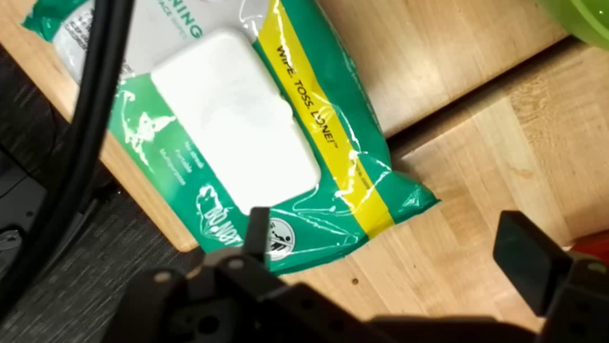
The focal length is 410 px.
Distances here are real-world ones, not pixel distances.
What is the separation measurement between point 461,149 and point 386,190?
0.252 feet

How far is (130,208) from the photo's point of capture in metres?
1.385

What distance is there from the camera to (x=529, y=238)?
0.444 ft

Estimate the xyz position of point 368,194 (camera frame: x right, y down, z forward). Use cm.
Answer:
(4.1, 1.5, 26.6)

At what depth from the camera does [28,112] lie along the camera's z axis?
4.222 feet

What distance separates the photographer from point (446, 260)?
335 millimetres

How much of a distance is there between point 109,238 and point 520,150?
4.649 feet

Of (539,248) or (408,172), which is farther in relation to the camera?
(408,172)

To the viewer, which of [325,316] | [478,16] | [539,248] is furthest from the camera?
[478,16]

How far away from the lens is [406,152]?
304 mm

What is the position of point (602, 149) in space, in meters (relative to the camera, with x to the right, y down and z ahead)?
(0.220, -0.016, 0.302)

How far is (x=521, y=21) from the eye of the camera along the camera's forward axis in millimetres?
271

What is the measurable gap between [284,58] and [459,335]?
0.587 ft

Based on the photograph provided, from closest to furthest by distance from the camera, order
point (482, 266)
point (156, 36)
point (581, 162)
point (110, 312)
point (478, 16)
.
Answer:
point (156, 36)
point (478, 16)
point (581, 162)
point (482, 266)
point (110, 312)

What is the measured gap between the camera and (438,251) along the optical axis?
332 mm

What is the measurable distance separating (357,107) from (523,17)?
13.1 cm

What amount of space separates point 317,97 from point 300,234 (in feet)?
0.318

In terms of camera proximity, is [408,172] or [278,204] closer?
[278,204]

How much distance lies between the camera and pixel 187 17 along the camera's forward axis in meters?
0.228

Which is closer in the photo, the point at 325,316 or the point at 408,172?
the point at 325,316

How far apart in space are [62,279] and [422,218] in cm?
154.6

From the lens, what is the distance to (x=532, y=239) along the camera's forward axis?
0.440ft

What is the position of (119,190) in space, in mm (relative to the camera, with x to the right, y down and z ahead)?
(-591, 63, 1328)
